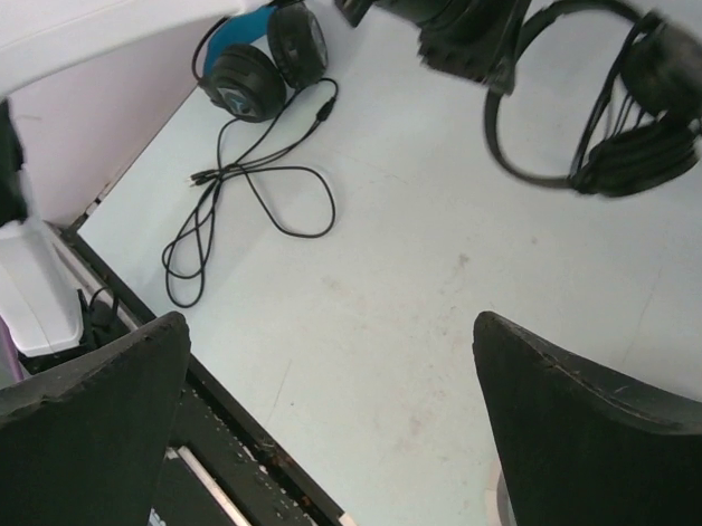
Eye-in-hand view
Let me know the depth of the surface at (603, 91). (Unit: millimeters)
505 mm, roughly.
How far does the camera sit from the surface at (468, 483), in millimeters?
The surface at (468, 483) sits about 429 mm away.
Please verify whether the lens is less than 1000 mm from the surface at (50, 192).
yes
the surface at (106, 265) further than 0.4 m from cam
yes
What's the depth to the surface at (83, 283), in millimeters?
Approximately 661 mm.
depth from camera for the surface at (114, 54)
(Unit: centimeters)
Roughly 68.7 cm from the viewpoint.
